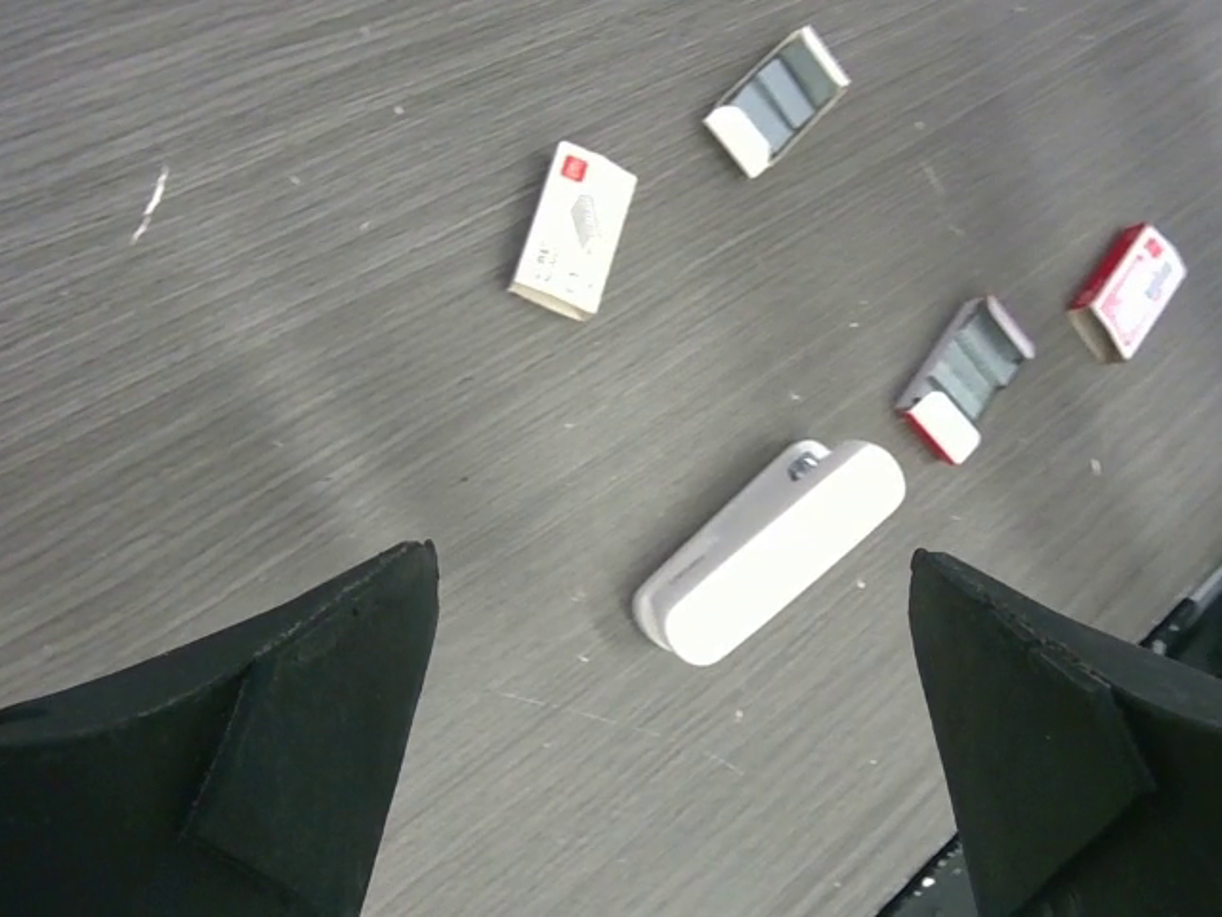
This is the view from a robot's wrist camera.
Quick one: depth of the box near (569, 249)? 28.6 centimeters
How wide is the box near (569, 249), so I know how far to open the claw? 3.0 centimeters
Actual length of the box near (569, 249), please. 5.7 centimeters
